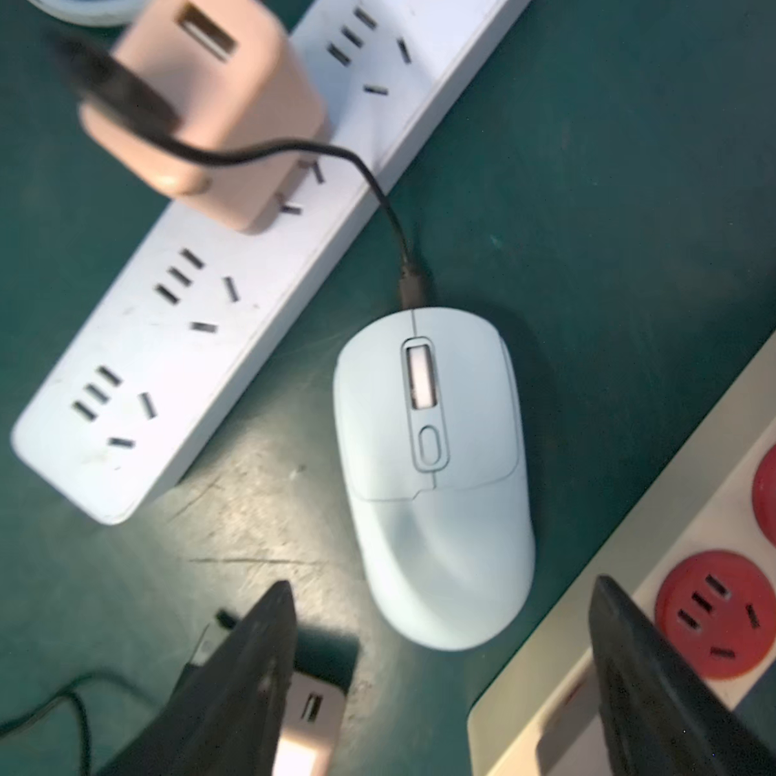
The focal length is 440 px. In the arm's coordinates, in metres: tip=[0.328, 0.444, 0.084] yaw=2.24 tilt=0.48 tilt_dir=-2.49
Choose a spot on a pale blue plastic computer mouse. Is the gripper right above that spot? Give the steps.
Pale blue plastic computer mouse: pixel (434, 476)
Spot straight below the gripper: (433, 549)
Offset right in the image ≈ 0.001 m
Offset up in the image ≈ 0.020 m
Image right, in the arm's axes = (cos(yaw), sin(yaw)) = (cos(2.24), sin(2.24)) = (-0.620, 0.784)
Image up, in the arm's axes = (-sin(yaw), cos(yaw)) = (-0.784, -0.620)
Move = offset right * image right + offset up * image up = 0.001 * (-0.620, 0.784) + 0.020 * (-0.784, -0.620) = (-0.016, -0.012) m
New position = tip + move = (0.328, 0.444) + (-0.016, -0.012) = (0.312, 0.432) m
Length of the move = sqrt((-0.016)^2 + (-0.012)^2) = 0.02000 m
Lined up (within 0.02 m)? 0.02000 >= 0.02, so no
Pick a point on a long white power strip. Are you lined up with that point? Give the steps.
Long white power strip: pixel (256, 282)
Spot straight below the gripper: (433, 549)
Offset right in the image ≈ -0.055 m
Offset up in the image ≈ 0.075 m
Image right, in the arm's axes = (cos(yaw), sin(yaw)) = (cos(2.24), sin(2.24)) = (-0.620, 0.784)
Image up, in the arm's axes = (-sin(yaw), cos(yaw)) = (-0.784, -0.620)
Move = offset right * image right + offset up * image up = -0.055 * (-0.620, 0.784) + 0.075 * (-0.784, -0.620) = (-0.025, -0.090) m
New position = tip + move = (0.328, 0.444) + (-0.025, -0.090) = (0.303, 0.354) m
Length of the move = sqrt((-0.025)^2 + (-0.090)^2) = 0.093 m
Lined up (within 0.02 m)? 0.093 >= 0.02, so no
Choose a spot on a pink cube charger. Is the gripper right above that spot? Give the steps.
Pink cube charger: pixel (207, 108)
Spot straight below the gripper: (433, 549)
Offset right in the image ≈ -0.046 m
Offset up in the image ≈ 0.099 m
Image right, in the arm's axes = (cos(yaw), sin(yaw)) = (cos(2.24), sin(2.24)) = (-0.620, 0.784)
Image up, in the arm's axes = (-sin(yaw), cos(yaw)) = (-0.784, -0.620)
Move = offset right * image right + offset up * image up = -0.046 * (-0.620, 0.784) + 0.099 * (-0.784, -0.620) = (-0.049, -0.097) m
New position = tip + move = (0.328, 0.444) + (-0.049, -0.097) = (0.279, 0.347) m
Length of the move = sqrt((-0.049)^2 + (-0.097)^2) = 0.109 m
Lined up (within 0.02 m)? 0.109 >= 0.02, so no
